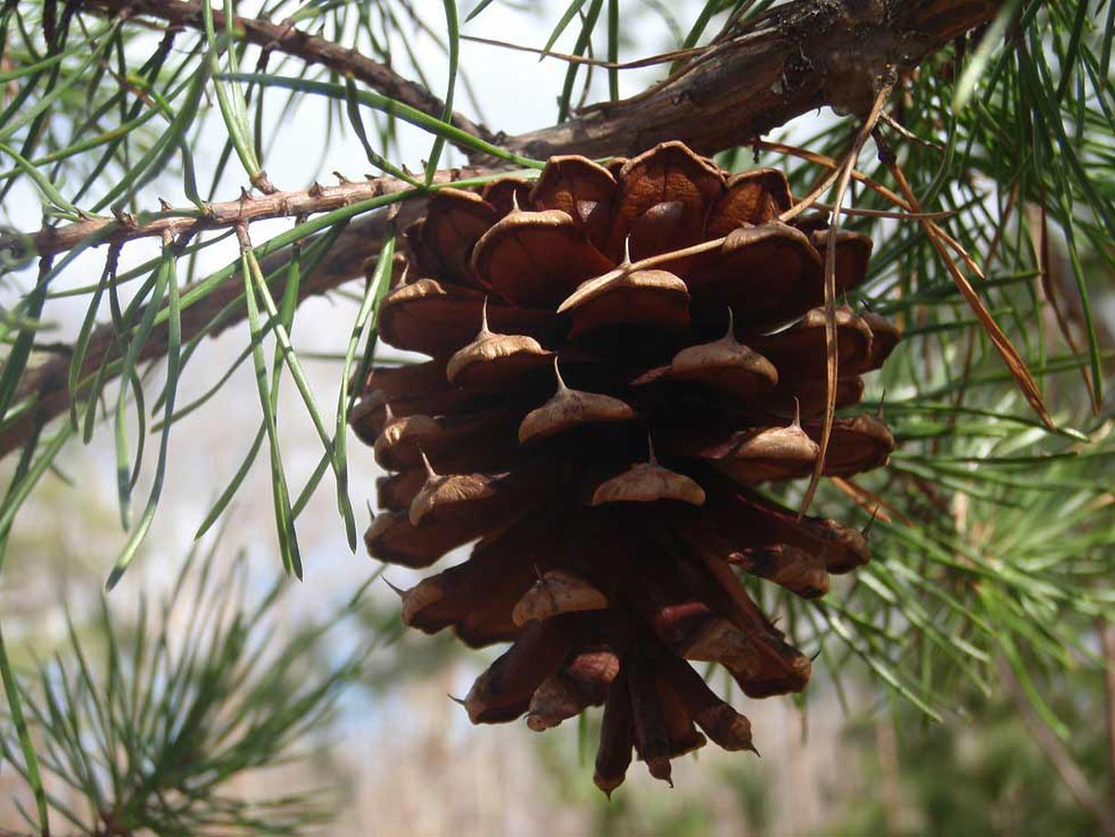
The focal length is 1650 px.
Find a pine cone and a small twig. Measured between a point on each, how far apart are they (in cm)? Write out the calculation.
Pine cone: at (620, 441), depth ≈ 15.3 cm
Small twig: at (230, 213), depth ≈ 14.3 cm
Offset in the image plane ≈ 4.0 cm
Depth offset = 15.3 - 14.3 = 1.0 cm
Total distance = √(offset in the image plane² + depth offset²) = √(4.0² + 1.0²) = 4.1 cm
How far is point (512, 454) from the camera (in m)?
0.154
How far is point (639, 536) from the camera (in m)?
0.153
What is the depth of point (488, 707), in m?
0.151
